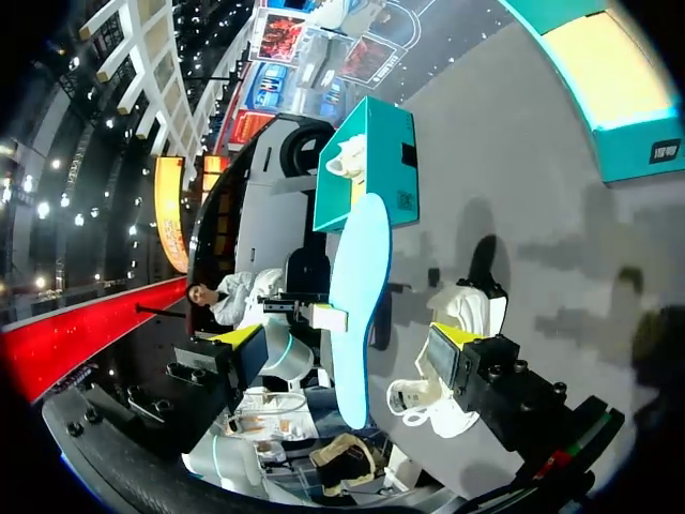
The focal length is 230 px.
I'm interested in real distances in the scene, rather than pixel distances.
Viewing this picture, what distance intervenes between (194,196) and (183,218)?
69.4 cm

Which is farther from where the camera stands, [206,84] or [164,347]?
[206,84]

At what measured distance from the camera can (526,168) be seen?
25.3cm

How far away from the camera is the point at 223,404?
5.8 centimetres

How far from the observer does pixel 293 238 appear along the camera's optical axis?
2.721m

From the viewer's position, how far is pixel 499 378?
0.179ft

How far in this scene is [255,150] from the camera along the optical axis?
8.295 feet

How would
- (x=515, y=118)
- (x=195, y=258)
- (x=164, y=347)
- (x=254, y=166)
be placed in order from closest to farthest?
(x=515, y=118)
(x=195, y=258)
(x=254, y=166)
(x=164, y=347)

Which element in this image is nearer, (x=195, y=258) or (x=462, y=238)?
(x=462, y=238)

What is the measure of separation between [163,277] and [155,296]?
585 mm

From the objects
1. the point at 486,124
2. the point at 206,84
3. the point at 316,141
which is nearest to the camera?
the point at 486,124

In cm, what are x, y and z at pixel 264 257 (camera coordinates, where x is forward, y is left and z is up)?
(255.1, 96.9, -13.1)

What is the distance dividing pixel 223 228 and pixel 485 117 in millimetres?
2693

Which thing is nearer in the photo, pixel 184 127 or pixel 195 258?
pixel 195 258

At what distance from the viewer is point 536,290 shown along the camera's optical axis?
0.768 feet

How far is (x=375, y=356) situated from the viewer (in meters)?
0.602

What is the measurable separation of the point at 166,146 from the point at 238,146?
90.84 inches

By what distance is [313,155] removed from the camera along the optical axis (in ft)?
9.452

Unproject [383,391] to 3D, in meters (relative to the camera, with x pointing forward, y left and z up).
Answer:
(0.538, -0.102, -0.407)

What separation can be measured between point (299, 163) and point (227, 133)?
486.5cm

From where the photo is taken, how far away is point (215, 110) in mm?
5432

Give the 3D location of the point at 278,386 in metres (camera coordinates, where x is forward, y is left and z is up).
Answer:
(2.236, 0.811, -1.654)

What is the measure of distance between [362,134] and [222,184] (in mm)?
2413
